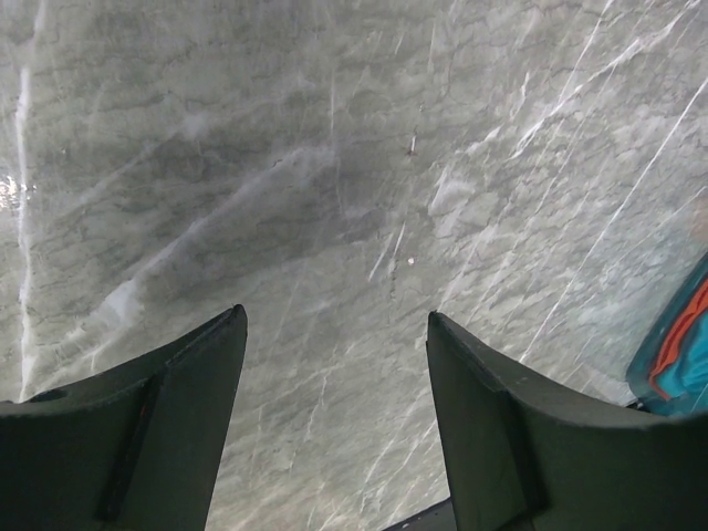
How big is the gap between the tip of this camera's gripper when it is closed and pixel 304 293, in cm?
3.9

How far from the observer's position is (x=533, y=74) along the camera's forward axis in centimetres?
18.1

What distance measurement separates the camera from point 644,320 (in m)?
0.371

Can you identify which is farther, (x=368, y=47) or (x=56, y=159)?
(x=368, y=47)

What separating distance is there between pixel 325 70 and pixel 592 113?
0.472 feet

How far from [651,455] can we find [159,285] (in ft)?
0.484

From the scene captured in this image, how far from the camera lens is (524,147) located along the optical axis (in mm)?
201

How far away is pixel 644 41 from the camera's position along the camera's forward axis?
201 millimetres

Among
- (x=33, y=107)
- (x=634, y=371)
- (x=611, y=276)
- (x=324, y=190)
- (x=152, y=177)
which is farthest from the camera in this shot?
(x=634, y=371)

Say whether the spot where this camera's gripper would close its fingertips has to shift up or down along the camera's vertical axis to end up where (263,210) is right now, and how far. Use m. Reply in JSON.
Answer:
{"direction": "up", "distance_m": 0.038}

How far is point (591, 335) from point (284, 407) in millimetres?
253

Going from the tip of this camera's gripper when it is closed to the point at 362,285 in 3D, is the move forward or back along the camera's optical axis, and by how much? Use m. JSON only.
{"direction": "forward", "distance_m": 0.048}

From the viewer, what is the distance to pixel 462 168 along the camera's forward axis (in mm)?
190

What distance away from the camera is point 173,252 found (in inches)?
5.85

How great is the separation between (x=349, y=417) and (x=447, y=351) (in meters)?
0.143

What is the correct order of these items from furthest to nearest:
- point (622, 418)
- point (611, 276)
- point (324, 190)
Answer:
point (611, 276) > point (324, 190) > point (622, 418)

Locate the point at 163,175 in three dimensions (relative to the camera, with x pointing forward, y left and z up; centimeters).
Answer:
(13.4, 5.9, 2.9)

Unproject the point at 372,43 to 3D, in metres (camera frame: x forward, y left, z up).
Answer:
(0.143, -0.007, 0.075)

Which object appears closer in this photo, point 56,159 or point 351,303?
point 56,159

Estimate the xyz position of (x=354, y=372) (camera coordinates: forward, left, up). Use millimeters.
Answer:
(226, -1, -54)

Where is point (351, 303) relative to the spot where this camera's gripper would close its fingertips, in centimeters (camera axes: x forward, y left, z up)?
(5.1, -0.5, 0.1)

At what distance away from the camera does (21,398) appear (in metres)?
0.150

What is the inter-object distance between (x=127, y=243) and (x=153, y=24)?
0.066 meters

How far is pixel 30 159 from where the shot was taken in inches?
4.60

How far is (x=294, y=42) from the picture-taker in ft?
0.434

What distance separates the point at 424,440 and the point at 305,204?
20.9cm
